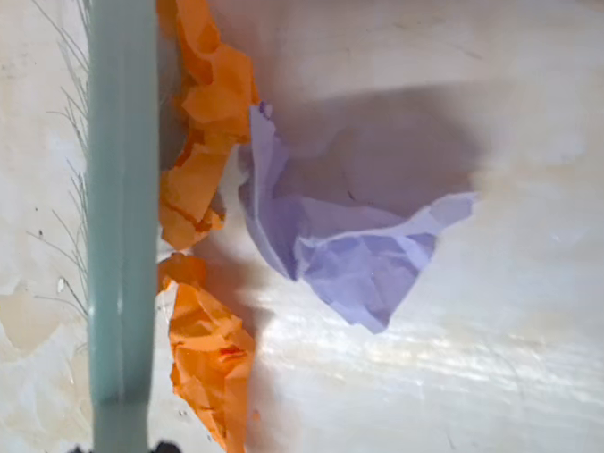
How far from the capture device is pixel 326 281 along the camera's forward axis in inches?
7.45

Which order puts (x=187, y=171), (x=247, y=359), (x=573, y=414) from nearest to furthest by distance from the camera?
(x=187, y=171), (x=573, y=414), (x=247, y=359)

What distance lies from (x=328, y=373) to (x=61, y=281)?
0.106 m

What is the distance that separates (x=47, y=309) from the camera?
23.7cm

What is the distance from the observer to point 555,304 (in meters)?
0.180

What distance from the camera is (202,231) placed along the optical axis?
18.6cm

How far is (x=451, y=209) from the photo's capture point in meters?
0.178

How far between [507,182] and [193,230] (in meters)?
0.083

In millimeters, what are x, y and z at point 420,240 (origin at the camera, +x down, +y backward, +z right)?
(2, -183, 30)

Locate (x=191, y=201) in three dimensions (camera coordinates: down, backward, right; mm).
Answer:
(-7, -172, -32)

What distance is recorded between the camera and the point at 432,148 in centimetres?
17.4

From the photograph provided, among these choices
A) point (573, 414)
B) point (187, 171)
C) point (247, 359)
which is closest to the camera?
point (187, 171)

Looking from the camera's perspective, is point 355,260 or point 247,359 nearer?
point 355,260

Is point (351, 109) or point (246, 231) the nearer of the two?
point (351, 109)

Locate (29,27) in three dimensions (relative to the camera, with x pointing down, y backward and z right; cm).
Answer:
(-6.7, -19.7, -9.7)

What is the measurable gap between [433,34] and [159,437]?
0.167 metres

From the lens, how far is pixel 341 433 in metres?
0.212

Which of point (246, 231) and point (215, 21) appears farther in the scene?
point (246, 231)

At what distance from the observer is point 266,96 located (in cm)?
18.1

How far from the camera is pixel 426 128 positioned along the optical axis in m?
0.173

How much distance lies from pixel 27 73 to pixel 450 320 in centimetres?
15.8

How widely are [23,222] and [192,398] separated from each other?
0.093m

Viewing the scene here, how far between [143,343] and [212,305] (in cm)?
12.2
